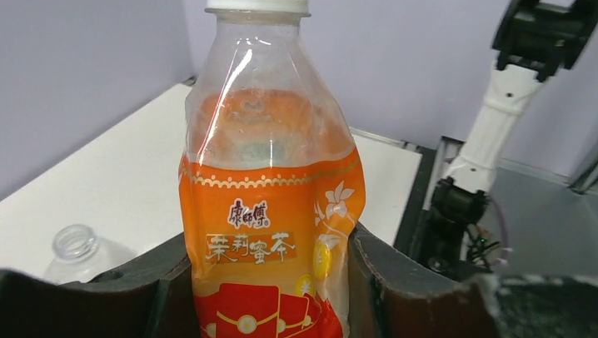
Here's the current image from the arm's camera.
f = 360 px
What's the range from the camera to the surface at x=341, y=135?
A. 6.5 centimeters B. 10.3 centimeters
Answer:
B. 10.3 centimeters
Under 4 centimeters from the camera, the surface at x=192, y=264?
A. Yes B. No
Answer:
B. No
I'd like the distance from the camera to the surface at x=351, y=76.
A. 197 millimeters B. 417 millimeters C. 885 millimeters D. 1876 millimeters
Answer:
C. 885 millimeters
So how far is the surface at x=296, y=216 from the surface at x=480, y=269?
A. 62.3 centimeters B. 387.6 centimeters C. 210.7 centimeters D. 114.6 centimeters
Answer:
A. 62.3 centimeters
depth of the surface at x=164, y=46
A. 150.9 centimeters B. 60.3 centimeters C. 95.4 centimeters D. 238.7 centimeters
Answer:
C. 95.4 centimeters
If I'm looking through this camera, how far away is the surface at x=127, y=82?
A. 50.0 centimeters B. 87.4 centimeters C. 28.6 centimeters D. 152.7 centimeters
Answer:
B. 87.4 centimeters
